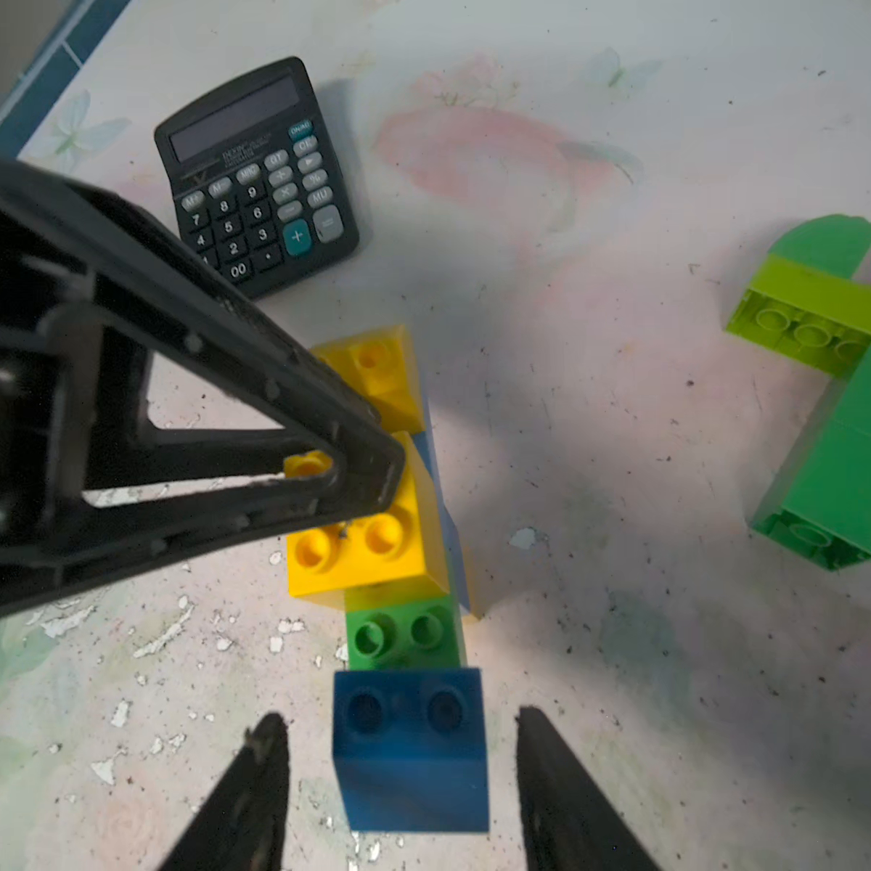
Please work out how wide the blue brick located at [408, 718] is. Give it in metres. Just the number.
0.031
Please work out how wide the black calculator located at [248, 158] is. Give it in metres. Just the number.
0.122
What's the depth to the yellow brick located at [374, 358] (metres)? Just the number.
0.137
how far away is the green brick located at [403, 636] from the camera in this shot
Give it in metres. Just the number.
0.124
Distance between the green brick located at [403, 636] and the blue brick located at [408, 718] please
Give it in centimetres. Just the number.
2.5
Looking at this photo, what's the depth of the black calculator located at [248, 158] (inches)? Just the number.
13.7
